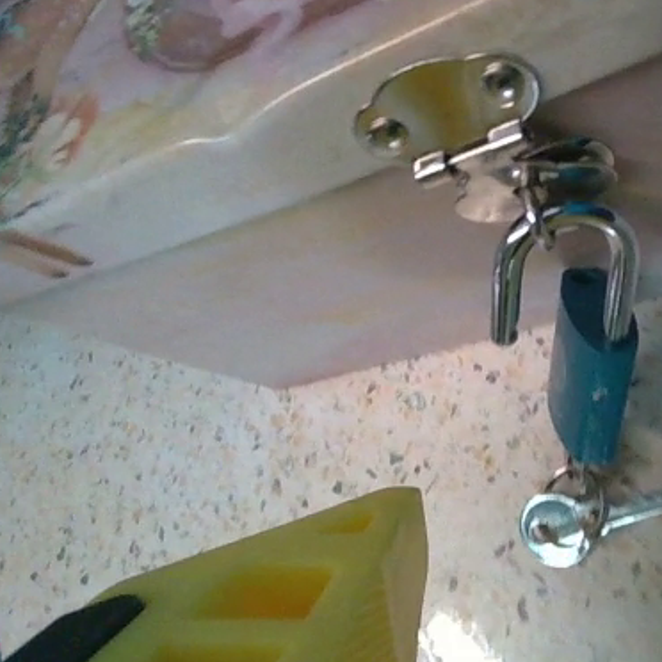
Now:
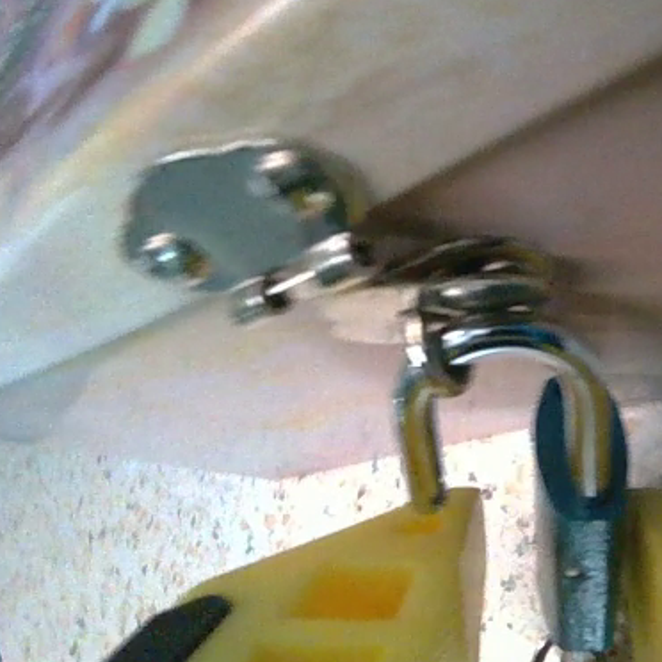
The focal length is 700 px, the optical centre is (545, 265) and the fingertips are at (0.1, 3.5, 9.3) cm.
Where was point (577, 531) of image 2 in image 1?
[603, 363]
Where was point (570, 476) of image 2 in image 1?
[602, 322]
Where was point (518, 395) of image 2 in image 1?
[535, 290]
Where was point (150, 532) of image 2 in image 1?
[142, 445]
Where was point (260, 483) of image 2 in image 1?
[265, 390]
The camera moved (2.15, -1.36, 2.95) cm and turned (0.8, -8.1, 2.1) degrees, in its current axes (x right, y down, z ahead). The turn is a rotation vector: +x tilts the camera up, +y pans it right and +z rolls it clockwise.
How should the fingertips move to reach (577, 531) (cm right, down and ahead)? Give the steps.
In image 1: (603, 363)
Lens distortion: small
With the camera's turn undone = (603, 363) rotated by (-0.8, 8.1, -2.1) degrees = (709, 371)
Parallax in y = 371 − 531 = -160 px
Pixels from centre = 371 − 265 = 106 px
Depth = (focal length × move down − pixels from centre × move ahead) ÷ parallax = (700 × (-1.36) − 106 × 2.95) ÷ (-160) = (-952 − 312.7) ÷ (-160) = -1264.7 ÷ (-160) = 7.9 cm
Right of the camera = (x − centre x) × depth ÷ focal length = (577 − 545) × 7.9 ÷ 700 = 0.4 cm
Down from the camera = (y − centre y) × depth ÷ focal length = (531 − 265) × 7.9 ÷ 700 = 3.0 cm
From the fingertips = (right, down, depth) − fingertips = (0.4, 3.0, 7.9) − (0.1, 3.5, 9.3) = (0.3, -0.5, -1.4) cm
Between the fingers? maybe
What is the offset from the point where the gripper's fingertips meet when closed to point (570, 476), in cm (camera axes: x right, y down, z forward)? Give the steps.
In image 1: (602, 322)
Lens distortion: small
With the camera's turn undone = (602, 322) rotated by (-0.8, 8.1, -2.1) degrees = (706, 329)
Parallax in y = 329 − 476 = -147 px
Pixels from centre = 329 − 265 = 64 px
Depth = (focal length × move down − pixels from centre × move ahead) ÷ parallax = (700 × (-1.36) − 64 × 2.95) ÷ (-147) = (-952 − 188.8) ÷ (-147) = -1140.8 ÷ (-147) = 7.8 cm
Right of the camera = (x − centre x) × depth ÷ focal length = (570 − 545) × 7.8 ÷ 700 = 0.3 cm
Down from the camera = (y − centre y) × depth ÷ focal length = (476 − 265) × 7.8 ÷ 700 = 2.4 cm
From the fingertips = (right, down, depth) − fingertips = (0.3, 2.4, 7.8) − (0.1, 3.5, 9.3) = (0.2, -1.1, -1.5) cm
Between the fingers? maybe
